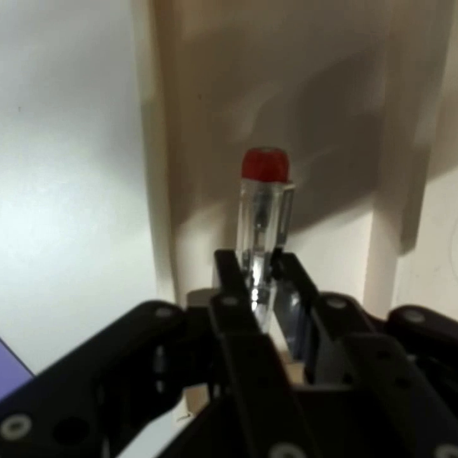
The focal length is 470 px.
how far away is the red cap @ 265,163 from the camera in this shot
15 centimeters
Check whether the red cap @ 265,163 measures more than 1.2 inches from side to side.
no
